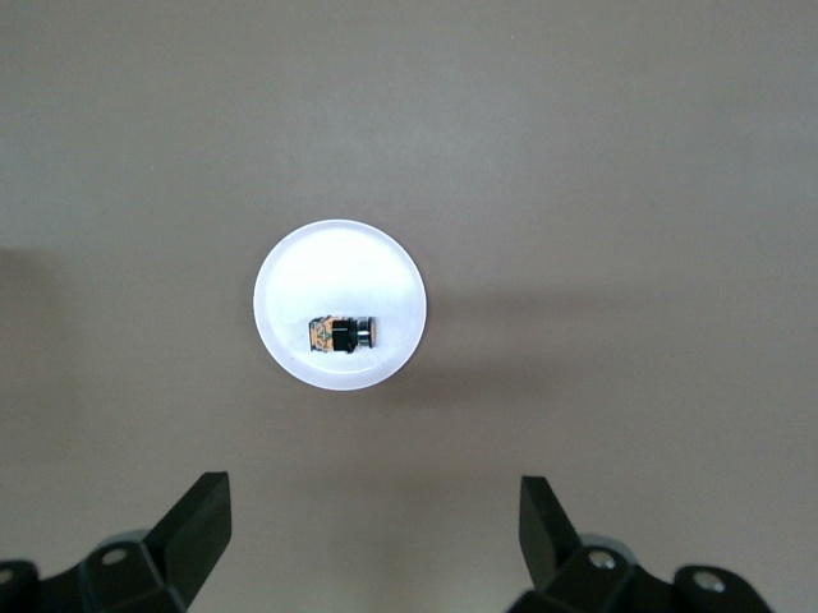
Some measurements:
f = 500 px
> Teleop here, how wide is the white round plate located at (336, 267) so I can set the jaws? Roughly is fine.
18 cm
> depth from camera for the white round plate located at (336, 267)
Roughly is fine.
53 cm
